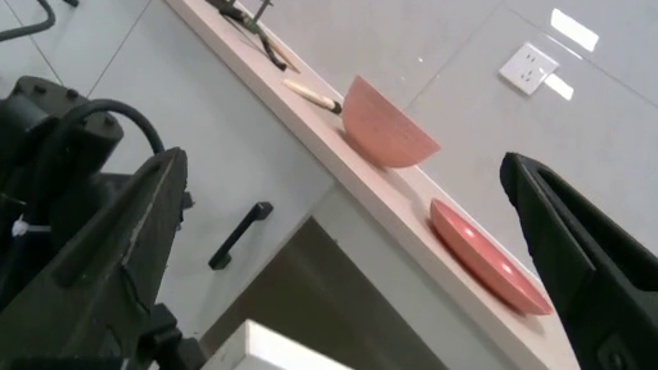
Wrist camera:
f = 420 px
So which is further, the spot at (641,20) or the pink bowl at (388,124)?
The spot at (641,20) is the more distant one.
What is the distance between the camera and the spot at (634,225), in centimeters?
It's about 82.6 centimeters away.
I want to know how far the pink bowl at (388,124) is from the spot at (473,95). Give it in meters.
I get 0.540 meters.
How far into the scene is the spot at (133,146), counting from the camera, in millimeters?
I'd estimate 556 millimeters.
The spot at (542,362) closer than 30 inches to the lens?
Yep
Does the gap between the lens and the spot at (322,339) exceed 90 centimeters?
Nope
